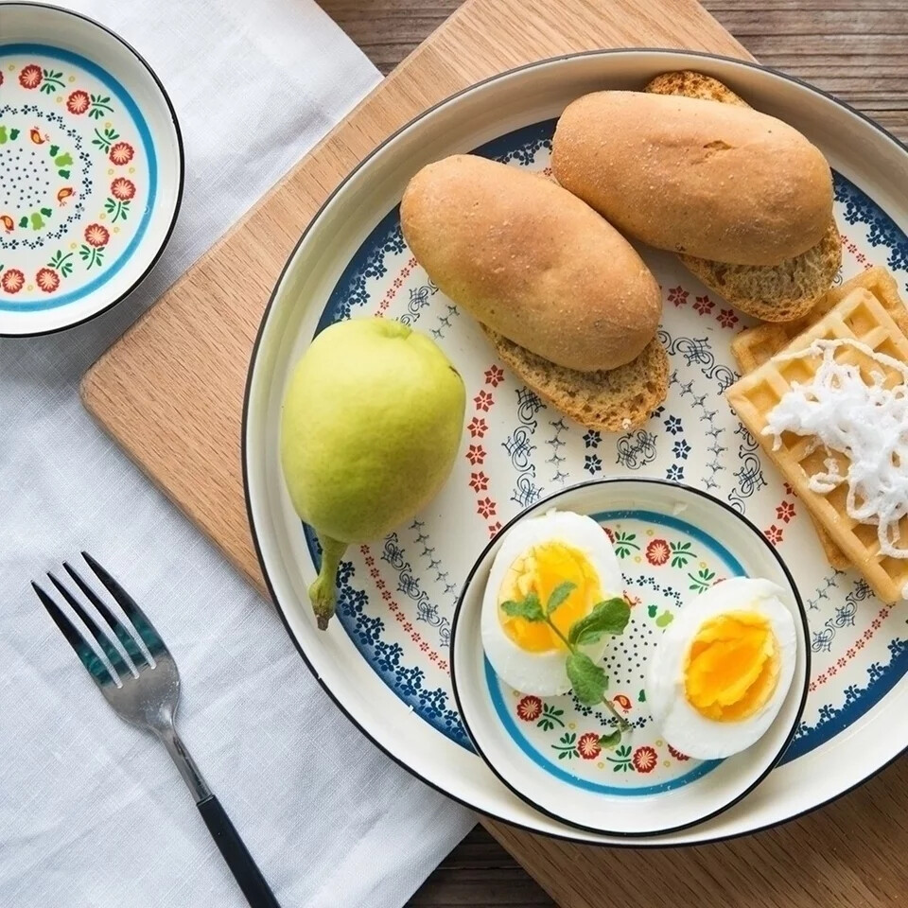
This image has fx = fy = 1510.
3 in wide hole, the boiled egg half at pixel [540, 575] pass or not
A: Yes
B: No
A: Yes
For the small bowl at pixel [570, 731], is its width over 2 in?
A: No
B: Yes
B: Yes
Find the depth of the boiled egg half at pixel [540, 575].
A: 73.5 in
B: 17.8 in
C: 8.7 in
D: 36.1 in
B: 17.8 in
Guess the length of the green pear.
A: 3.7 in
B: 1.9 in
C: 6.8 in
A: 3.7 in
